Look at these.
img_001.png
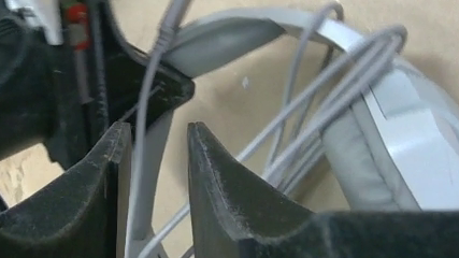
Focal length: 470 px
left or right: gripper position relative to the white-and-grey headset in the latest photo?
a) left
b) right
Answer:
a)
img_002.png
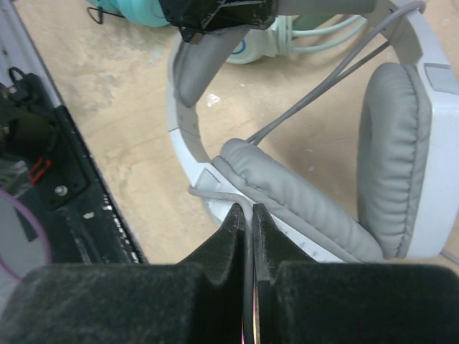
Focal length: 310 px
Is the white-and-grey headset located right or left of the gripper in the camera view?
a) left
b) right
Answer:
b)
